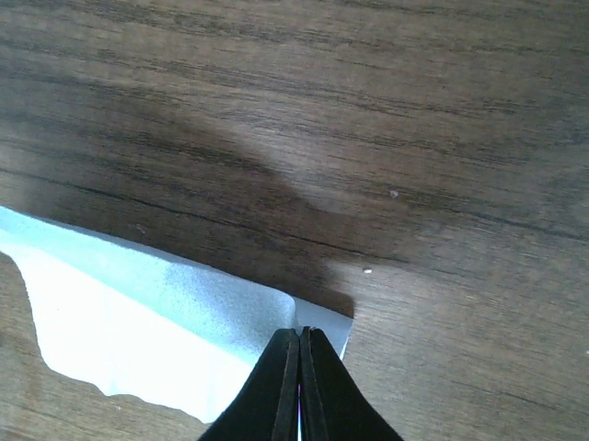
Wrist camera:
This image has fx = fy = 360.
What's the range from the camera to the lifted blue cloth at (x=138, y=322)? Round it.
about 15 cm
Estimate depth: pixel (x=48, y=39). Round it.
about 11 cm
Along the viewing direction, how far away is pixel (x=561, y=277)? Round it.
about 11 cm
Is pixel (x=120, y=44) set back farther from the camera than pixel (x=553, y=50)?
yes
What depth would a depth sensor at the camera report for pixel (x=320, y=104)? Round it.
about 10 cm
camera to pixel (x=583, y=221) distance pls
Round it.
about 10 cm
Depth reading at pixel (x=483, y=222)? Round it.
about 11 cm
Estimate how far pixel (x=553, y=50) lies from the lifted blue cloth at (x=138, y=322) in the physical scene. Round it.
about 16 cm
